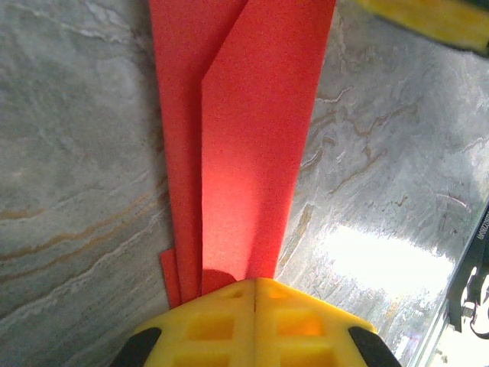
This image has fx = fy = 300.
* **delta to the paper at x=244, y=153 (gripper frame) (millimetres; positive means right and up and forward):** (-2, 45, 6)
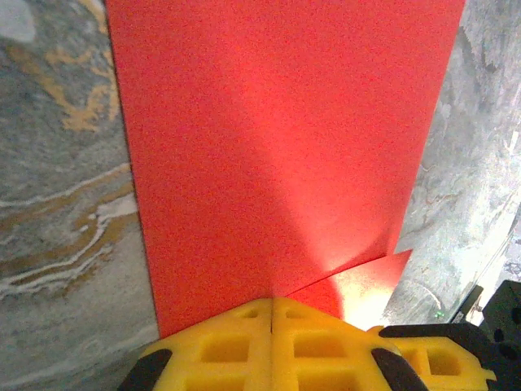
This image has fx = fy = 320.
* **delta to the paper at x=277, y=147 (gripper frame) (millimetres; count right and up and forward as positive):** (2, 50, 3)
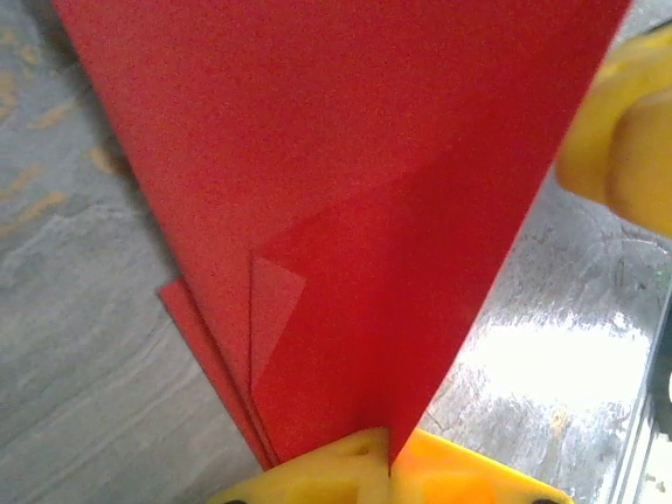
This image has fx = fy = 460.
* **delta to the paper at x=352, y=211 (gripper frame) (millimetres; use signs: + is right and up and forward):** (-6, 49, 6)
